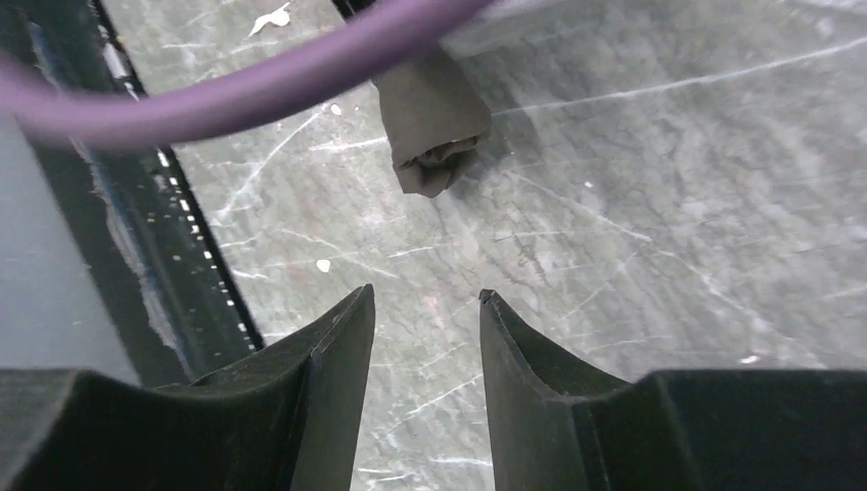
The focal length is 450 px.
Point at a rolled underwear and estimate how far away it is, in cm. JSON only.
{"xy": [435, 123], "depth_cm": 22.3}
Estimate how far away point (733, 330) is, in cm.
24.2
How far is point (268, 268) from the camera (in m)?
0.323
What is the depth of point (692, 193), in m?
0.244
